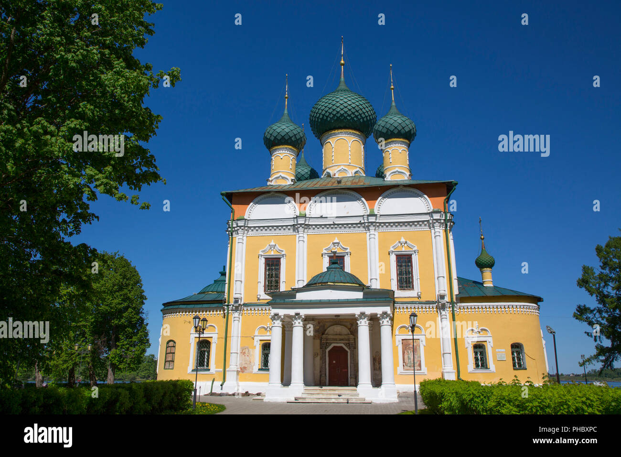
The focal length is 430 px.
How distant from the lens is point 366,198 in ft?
75.2

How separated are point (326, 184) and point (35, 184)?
16578 mm

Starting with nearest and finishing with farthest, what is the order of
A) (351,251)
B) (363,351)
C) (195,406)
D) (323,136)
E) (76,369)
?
1. (195,406)
2. (363,351)
3. (351,251)
4. (323,136)
5. (76,369)

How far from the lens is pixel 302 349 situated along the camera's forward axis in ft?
60.0

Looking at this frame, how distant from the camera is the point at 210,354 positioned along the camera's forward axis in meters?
21.9

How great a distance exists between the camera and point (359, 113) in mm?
27156

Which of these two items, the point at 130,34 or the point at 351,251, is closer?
the point at 130,34

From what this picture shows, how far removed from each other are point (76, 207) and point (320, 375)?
14.7 metres

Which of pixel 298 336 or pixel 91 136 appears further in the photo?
pixel 298 336

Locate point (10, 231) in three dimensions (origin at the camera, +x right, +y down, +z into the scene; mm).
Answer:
(-6158, 64, 8766)

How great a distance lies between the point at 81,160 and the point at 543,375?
20.3m

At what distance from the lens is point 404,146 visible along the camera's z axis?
86.2 feet

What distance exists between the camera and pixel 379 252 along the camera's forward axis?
2200 cm

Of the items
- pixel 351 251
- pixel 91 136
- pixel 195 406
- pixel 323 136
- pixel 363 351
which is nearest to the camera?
pixel 91 136

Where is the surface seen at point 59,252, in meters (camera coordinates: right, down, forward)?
(-5.46, 0.52, 9.27)

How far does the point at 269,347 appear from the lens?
21484mm

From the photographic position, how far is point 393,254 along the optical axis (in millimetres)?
21844

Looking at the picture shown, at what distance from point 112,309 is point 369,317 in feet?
70.2

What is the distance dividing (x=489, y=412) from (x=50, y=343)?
381 inches

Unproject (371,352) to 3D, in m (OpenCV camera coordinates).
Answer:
(2.85, 5.77, 19.95)

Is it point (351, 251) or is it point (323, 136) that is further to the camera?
point (323, 136)

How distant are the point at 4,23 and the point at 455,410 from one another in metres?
12.3

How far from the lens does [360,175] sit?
86.6 feet
